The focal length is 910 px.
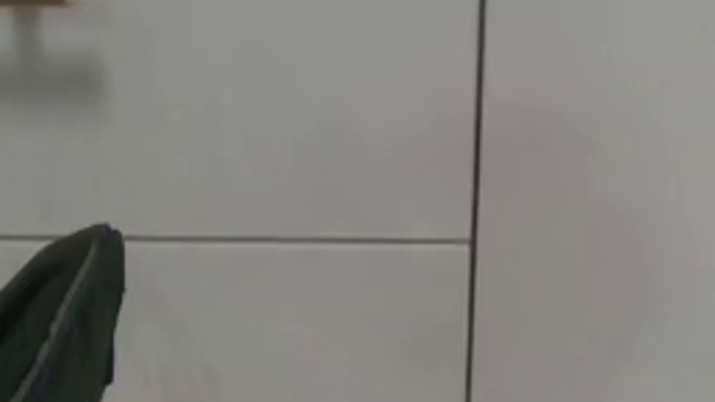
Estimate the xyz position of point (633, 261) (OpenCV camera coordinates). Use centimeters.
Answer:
(12.1, 2.7, 38.9)

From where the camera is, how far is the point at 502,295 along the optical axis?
397 millimetres

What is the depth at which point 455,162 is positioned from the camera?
1.195ft

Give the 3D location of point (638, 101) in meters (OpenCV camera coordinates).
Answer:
(0.109, -0.038, 0.348)

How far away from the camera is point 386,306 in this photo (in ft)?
1.301

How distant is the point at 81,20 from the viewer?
0.338m

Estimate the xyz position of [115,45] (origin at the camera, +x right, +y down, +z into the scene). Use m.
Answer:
(-0.088, -0.056, 0.343)

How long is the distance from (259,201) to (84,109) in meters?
0.075

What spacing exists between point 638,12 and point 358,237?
0.141 meters

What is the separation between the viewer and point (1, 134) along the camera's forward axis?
36.4 centimetres

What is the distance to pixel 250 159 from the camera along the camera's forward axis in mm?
365

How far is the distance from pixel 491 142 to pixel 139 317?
0.568 feet

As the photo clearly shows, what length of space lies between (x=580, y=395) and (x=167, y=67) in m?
0.241

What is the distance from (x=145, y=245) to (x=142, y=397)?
8.6 cm

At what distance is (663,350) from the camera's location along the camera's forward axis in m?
0.413

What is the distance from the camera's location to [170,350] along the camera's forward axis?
415 millimetres

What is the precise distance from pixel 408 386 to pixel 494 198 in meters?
0.103

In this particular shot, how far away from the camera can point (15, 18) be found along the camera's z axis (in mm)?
339
